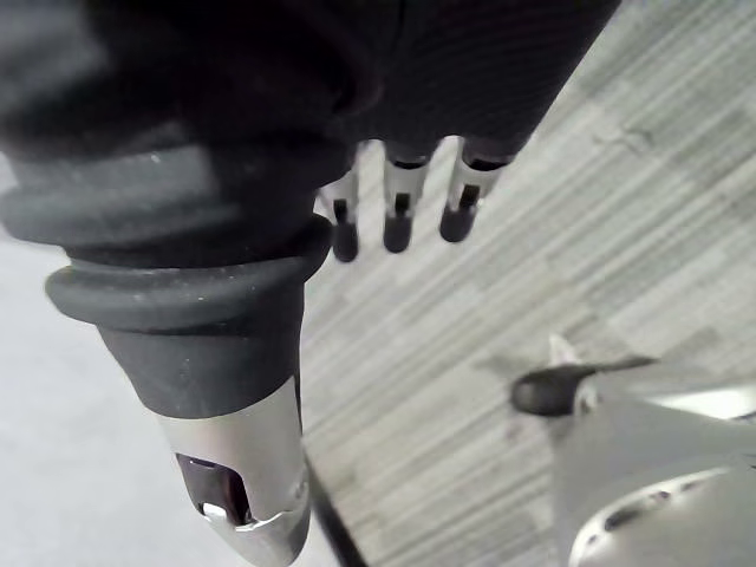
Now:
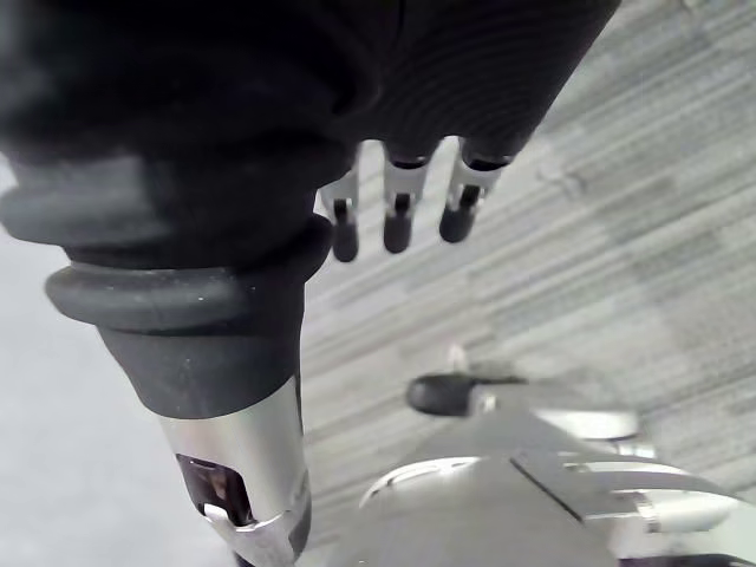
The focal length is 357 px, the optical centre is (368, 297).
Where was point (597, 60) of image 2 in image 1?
[622, 15]
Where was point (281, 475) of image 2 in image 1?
on the gripper
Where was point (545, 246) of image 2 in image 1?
[625, 208]
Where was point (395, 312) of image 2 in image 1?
[474, 315]
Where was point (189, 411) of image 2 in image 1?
on the gripper
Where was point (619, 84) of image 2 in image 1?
[654, 32]
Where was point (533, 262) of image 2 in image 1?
[617, 228]
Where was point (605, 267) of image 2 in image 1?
[700, 214]
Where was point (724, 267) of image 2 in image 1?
out of view
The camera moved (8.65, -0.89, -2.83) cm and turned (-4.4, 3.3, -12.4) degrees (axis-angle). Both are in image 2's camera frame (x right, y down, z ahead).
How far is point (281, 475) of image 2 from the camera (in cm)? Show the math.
Match in image 1: it moves with the camera, so can't triangulate
Depth ~ 8.3 cm
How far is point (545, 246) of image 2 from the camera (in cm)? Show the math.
Match in image 1: (625, 208)
Lens distortion: small
Corrected for the turn = (625, 208) rotated by (4.4, -3.3, 12.4) degrees = (614, 237)
Parallax in x = 614 - 545 = 69 px
Pixels from centre = 614 - 368 = 246 px
Depth = (focal length * move right - pixels from centre * move ahead) / parallax = (357 * 8.65 - 246 * (-2.83)) / 69 = (3088.05 - (-696.18)) / 69 = 3784.23 / 69 = 54.8 cm
